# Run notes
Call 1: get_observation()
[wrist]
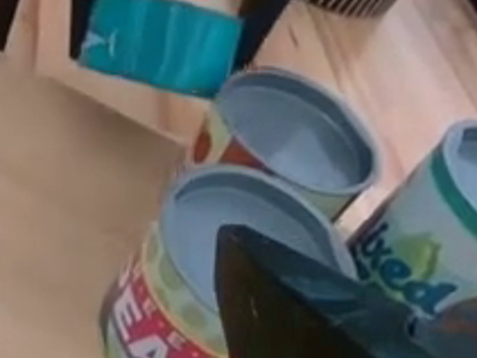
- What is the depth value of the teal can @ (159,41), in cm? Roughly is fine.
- 27cm.
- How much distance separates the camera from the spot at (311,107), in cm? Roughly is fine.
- 29cm.
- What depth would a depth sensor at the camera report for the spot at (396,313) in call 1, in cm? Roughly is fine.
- 8cm.
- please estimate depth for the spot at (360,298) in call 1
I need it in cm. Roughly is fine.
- 9cm.
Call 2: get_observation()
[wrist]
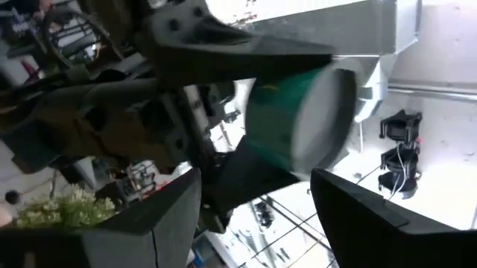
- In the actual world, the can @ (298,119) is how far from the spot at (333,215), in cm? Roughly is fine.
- 5cm.
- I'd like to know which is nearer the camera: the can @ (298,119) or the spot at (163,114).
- The can @ (298,119).
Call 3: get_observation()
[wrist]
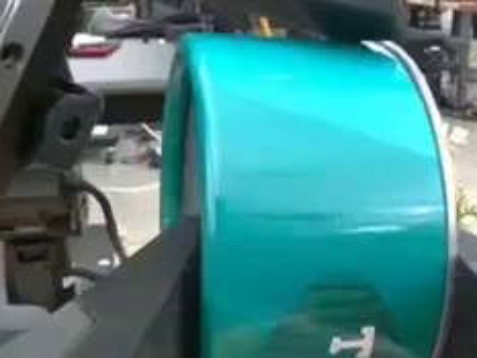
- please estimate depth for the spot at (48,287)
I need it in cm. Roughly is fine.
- 53cm.
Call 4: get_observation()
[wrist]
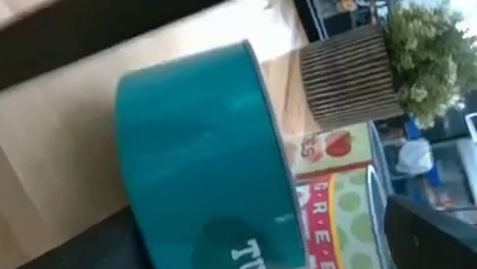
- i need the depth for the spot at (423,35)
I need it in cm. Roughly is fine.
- 51cm.
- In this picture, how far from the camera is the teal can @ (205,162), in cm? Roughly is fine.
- 10cm.
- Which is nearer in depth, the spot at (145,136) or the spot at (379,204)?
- The spot at (145,136).
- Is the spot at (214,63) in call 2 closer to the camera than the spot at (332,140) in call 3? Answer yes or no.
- No.
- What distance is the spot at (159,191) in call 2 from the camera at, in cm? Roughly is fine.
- 8cm.
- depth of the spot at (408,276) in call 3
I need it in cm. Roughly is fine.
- 9cm.
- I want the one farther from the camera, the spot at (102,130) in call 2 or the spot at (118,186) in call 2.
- The spot at (118,186) in call 2.
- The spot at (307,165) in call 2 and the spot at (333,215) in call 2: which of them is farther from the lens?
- The spot at (307,165) in call 2.
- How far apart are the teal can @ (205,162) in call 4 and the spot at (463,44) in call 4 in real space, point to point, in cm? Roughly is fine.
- 51cm.
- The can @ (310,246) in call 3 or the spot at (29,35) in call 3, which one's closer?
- The can @ (310,246) in call 3.
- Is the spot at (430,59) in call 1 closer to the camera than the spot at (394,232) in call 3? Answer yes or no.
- No.
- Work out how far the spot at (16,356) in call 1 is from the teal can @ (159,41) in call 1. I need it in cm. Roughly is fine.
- 12cm.
